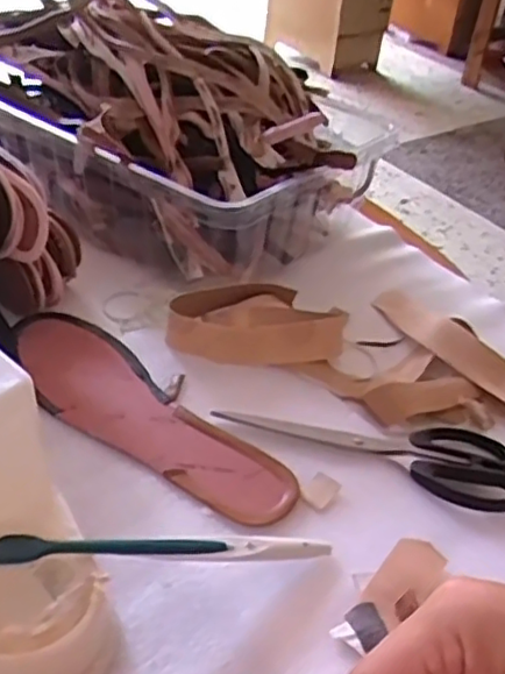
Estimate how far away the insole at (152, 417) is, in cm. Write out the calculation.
Edges: (12, 330), (297, 501)
Real size ~ 22.4 cm
Apparent size = sqrt((297 - 12)**2 + (501 - 330)**2) = 332 px
Focal length ~ 730 px
Distance = focal length * real size / apparent size = 730 * 22.4 / 332 = 49.3 cm
